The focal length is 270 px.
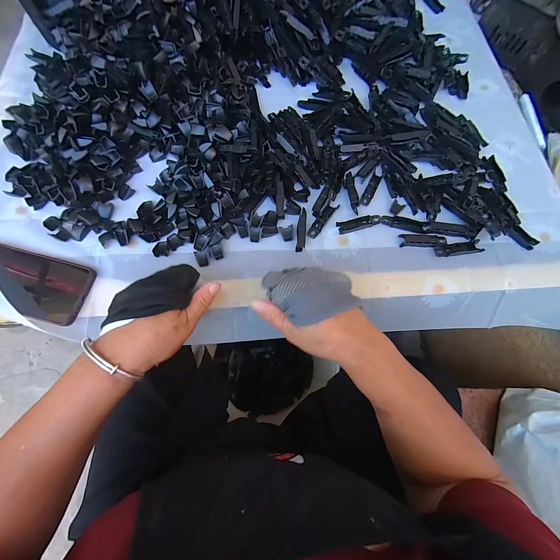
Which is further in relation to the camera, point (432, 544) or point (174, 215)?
point (174, 215)

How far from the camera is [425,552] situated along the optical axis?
179 mm

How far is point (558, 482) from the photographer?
1.074 feet

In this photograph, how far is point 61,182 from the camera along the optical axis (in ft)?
1.234

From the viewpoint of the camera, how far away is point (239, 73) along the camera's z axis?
17.42 inches

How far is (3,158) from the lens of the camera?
0.401m

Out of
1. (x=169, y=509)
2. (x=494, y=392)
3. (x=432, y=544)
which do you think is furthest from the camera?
(x=494, y=392)

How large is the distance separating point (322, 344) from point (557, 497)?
0.357 m

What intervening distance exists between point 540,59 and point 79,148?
2.987 ft

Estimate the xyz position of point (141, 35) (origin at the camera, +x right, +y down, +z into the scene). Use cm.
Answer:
(-19.6, -34.6, 38.0)

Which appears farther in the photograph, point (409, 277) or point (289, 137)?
point (289, 137)

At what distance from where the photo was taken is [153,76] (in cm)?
39.3

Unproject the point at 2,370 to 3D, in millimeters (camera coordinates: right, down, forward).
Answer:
(-755, 245, 730)

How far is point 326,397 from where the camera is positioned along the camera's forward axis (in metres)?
0.410

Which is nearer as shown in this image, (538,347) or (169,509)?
(169,509)

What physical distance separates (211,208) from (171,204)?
2.20 inches

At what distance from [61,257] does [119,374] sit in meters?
0.221

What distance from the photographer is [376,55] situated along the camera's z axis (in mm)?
454

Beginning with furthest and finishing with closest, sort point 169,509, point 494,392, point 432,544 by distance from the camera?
point 494,392, point 169,509, point 432,544

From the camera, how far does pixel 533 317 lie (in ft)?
1.261

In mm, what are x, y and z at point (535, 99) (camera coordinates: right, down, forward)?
(557, -395, 586)

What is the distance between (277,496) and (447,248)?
0.353 metres

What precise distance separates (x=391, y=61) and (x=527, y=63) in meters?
0.408
